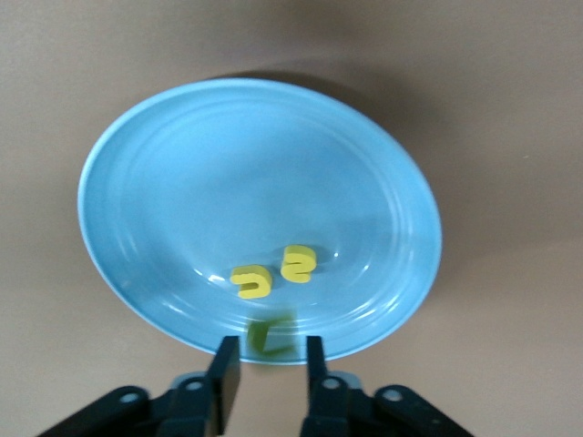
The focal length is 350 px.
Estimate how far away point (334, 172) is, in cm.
17.7
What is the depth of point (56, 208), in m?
0.212
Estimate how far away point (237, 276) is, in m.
0.218
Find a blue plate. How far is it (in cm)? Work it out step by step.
Location: (109, 164)
Edge pixels: (80, 177), (438, 264)
Size in the image = sqrt((438 - 80)^2 + (264 - 177)^2) = 368 px
True size: about 18.6 cm
Depth = focal length * true size / size in the image = 350 * 18.6 / 368 = 17.7 cm
